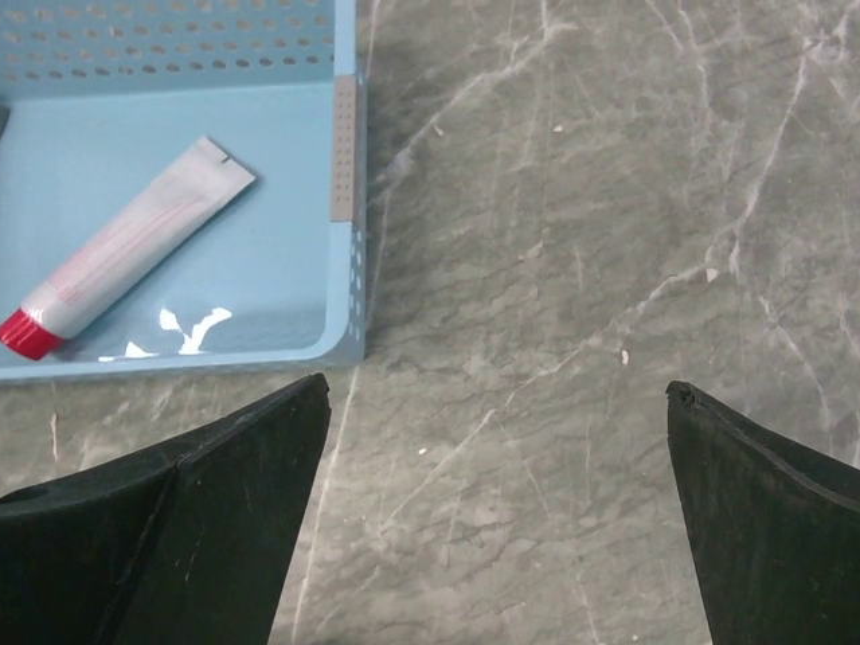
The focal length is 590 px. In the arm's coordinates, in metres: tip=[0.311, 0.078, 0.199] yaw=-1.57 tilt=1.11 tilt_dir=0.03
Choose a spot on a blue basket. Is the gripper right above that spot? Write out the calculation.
Blue basket: at (126, 77)
Going straight down, the gripper lands at: (524, 433)
Error right in the picture ≈ -0.256 m
Error up in the picture ≈ 0.222 m
Picture right, in the arm's axes = (cos(yaw), sin(yaw)) = (cos(-1.57), sin(-1.57)) = (0.001, -1.000)
Picture up, in the arm's axes = (-sin(yaw), cos(yaw)) = (1.000, 0.001)
Move = error right * picture right + error up * picture up = -0.256 * (0.001, -1.000) + 0.222 * (1.000, 0.001) = (0.222, 0.256) m
Goal = tip + move = (0.311, 0.078) + (0.222, 0.256) = (0.533, 0.334) m
Length of the move = sqrt(0.222^2 + 0.256^2) = 0.339 m
Lined up (within 0.02 m)? 0.339 >= 0.02, so no
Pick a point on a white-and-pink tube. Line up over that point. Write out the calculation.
White-and-pink tube: at (198, 184)
Going straight down, the gripper lands at: (524, 433)
Error right in the picture ≈ -0.201 m
Error up in the picture ≈ 0.148 m
Picture right, in the arm's axes = (cos(yaw), sin(yaw)) = (cos(-1.57), sin(-1.57)) = (0.001, -1.000)
Picture up, in the arm's axes = (-sin(yaw), cos(yaw)) = (1.000, 0.001)
Move = error right * picture right + error up * picture up = -0.201 * (0.001, -1.000) + 0.148 * (1.000, 0.001) = (0.148, 0.201) m
Goal = tip + move = (0.311, 0.078) + (0.148, 0.201) = (0.459, 0.279) m
Length of the move = sqrt(0.148^2 + 0.201^2) = 0.250 m
Lined up to begin with (within 0.02 m)? 0.250 >= 0.02, so no
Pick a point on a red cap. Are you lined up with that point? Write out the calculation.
Red cap: at (20, 332)
Going straight down, the gripper lands at: (524, 433)
Error right in the picture ≈ -0.277 m
Error up in the picture ≈ 0.050 m
Picture right, in the arm's axes = (cos(yaw), sin(yaw)) = (cos(-1.57), sin(-1.57)) = (0.001, -1.000)
Picture up, in the arm's axes = (-sin(yaw), cos(yaw)) = (1.000, 0.001)
Move = error right * picture right + error up * picture up = -0.277 * (0.001, -1.000) + 0.050 * (1.000, 0.001) = (0.050, 0.277) m
Goal = tip + move = (0.311, 0.078) + (0.050, 0.277) = (0.361, 0.355) m
Length of the move = sqrt(0.050^2 + 0.277^2) = 0.281 m
Lined up (within 0.02 m)? 0.281 >= 0.02, so no
